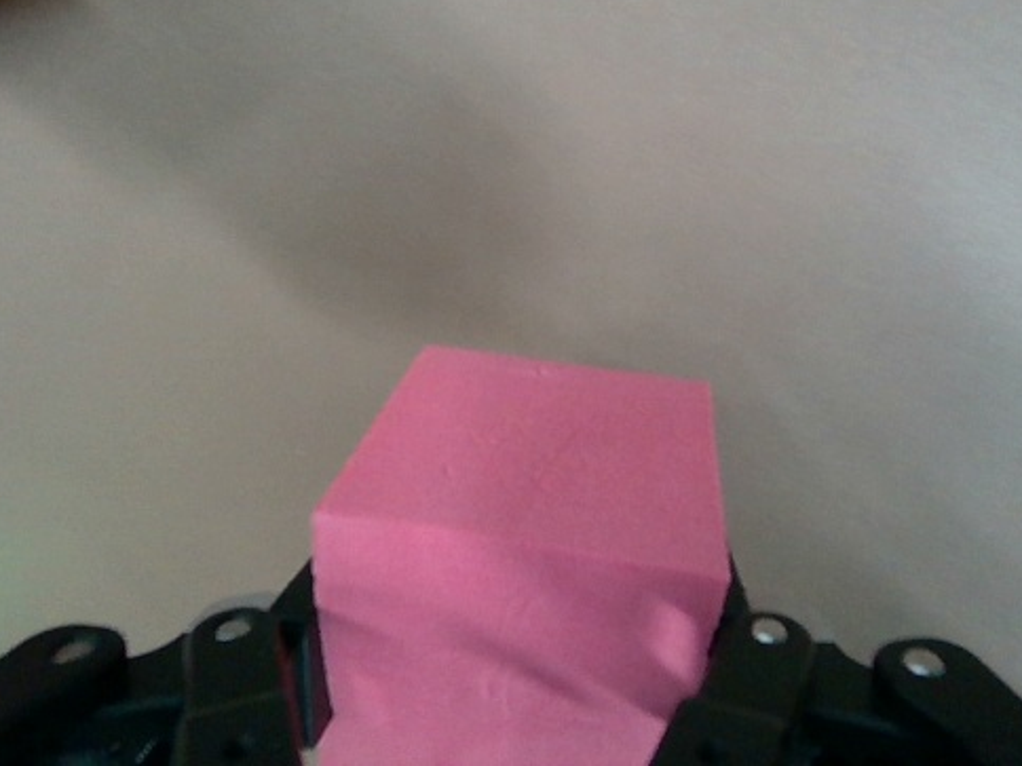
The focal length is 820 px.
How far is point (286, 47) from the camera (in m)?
0.240
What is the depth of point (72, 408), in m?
0.297
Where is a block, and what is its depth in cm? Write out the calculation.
Location: (520, 549)
Edge pixels: (313, 557), (727, 557)
Span in pixels = 727 − 313 = 414 px
Real span ≈ 6.0 cm
Depth = focal length × real span ÷ span in pixels = 820 × 6.0 ÷ 414 = 11.9 cm
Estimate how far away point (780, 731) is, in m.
0.086
